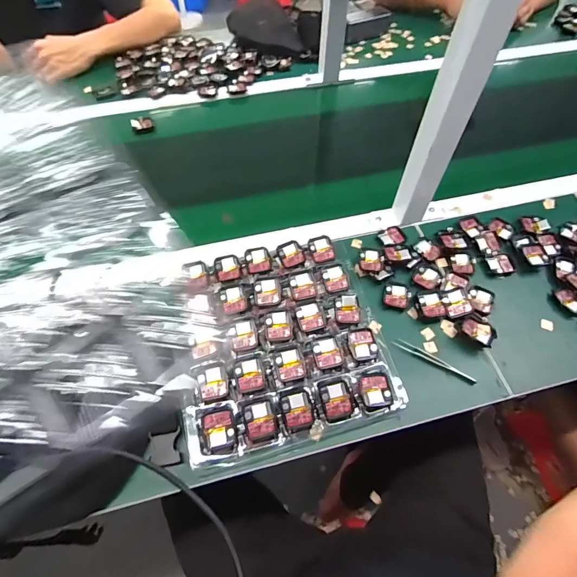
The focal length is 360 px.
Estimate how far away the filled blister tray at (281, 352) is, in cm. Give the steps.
Opposite edges: (292, 241), (292, 445)
Actual span parallel to the image plane ≈ 27.6 cm
Apparent span = 445 - 241 = 204 px
Distance from the camera = focal length * actual span / apparent span = 360 * 27.6 / 204 = 48.7 cm
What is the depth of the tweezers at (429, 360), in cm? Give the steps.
Opposite edges: (394, 340), (477, 382)
Actual span parallel to the image plane ≈ 12.6 cm
Apparent span = sqrt((477 - 394)^2 + (382 - 340)^2) = 93 px
Distance from the camera = focal length * actual span / apparent span = 360 * 12.6 / 93 = 48.8 cm
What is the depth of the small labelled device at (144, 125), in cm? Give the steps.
Opposite edges: (130, 125), (155, 125)
Actual span parallel to the image plane ≈ 5.2 cm
Apparent span = 155 - 130 = 25 px
Distance from the camera = focal length * actual span / apparent span = 360 * 5.2 / 25 = 74.9 cm
